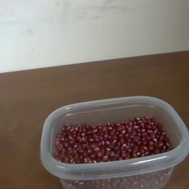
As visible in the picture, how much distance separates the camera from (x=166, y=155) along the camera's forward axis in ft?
0.762

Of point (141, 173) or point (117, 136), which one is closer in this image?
point (141, 173)

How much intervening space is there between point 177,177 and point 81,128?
5.33 inches

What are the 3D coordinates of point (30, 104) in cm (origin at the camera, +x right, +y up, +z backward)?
(-12.8, -2.0, -47.3)

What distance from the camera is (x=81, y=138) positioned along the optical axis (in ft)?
0.998

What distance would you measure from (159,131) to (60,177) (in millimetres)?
138

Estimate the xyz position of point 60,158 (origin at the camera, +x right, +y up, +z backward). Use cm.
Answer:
(-3.8, -7.2, -26.8)

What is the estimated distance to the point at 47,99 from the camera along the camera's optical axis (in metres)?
0.485

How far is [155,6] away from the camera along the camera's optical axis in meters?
0.570

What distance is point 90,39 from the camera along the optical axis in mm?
596

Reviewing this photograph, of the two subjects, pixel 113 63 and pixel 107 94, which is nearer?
pixel 107 94

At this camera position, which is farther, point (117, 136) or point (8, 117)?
point (8, 117)

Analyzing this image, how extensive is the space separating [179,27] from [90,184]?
494mm

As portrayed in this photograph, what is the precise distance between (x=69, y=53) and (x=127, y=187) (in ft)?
1.377

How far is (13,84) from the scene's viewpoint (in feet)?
1.816

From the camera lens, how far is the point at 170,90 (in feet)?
1.548

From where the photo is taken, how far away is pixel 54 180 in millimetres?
307

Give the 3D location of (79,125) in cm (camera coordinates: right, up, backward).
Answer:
(-2.0, -4.1, -32.2)

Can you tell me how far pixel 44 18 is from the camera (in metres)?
0.562

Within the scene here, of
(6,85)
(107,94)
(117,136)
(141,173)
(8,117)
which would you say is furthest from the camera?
(6,85)

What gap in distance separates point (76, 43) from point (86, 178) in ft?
1.408

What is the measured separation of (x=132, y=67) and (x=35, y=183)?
0.365 metres

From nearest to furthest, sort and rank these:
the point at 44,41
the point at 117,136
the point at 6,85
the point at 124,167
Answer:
the point at 124,167 < the point at 117,136 < the point at 6,85 < the point at 44,41
